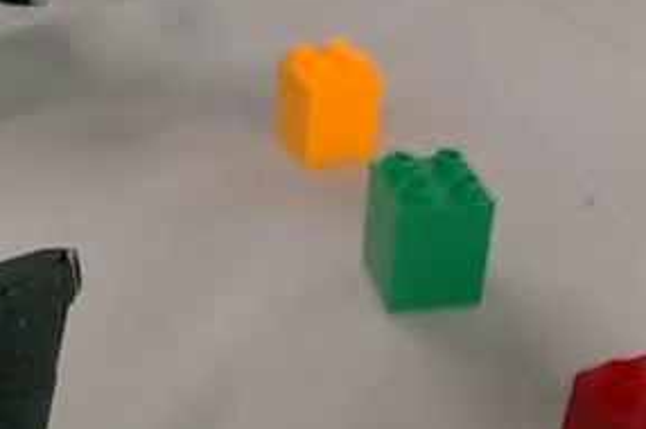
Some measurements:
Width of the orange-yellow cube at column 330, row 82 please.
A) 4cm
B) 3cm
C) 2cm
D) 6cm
A

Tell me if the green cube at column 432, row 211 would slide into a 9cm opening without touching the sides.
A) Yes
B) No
A

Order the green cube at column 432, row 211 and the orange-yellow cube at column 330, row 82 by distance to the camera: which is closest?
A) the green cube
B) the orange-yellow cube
A

